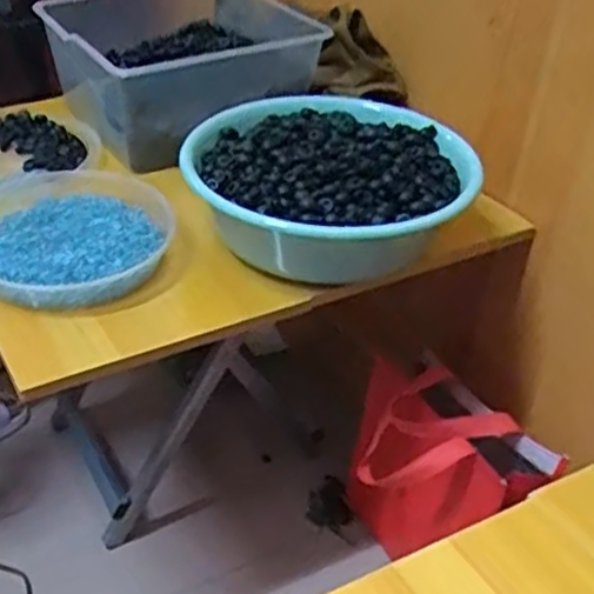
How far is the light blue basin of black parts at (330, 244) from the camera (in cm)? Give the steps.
Endpoints: (179, 169), (483, 169)
Physical size ≈ 32.2 cm
Size in pixels = 483 - 179 = 304 px
Focal length ≈ 800 px
Distance from the camera = focal length × physical size / size in pixels = 800 × 32.2 / 304 = 84.7 cm
